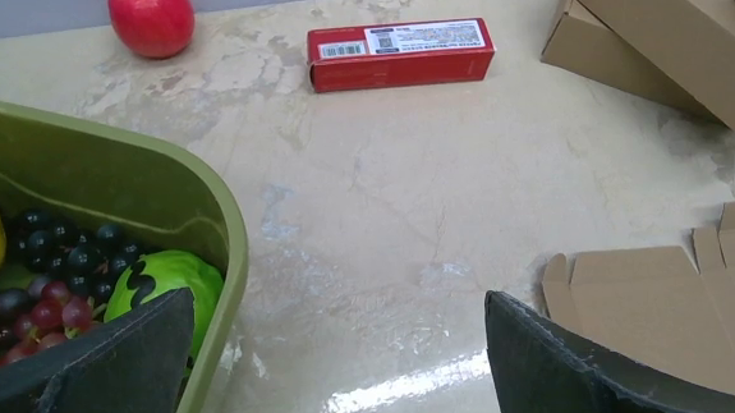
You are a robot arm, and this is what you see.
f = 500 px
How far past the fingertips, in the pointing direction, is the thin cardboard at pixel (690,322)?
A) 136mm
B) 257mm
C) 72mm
A)
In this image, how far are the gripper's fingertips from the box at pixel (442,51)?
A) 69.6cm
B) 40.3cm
B)
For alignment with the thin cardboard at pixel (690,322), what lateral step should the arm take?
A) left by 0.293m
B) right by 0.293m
B)
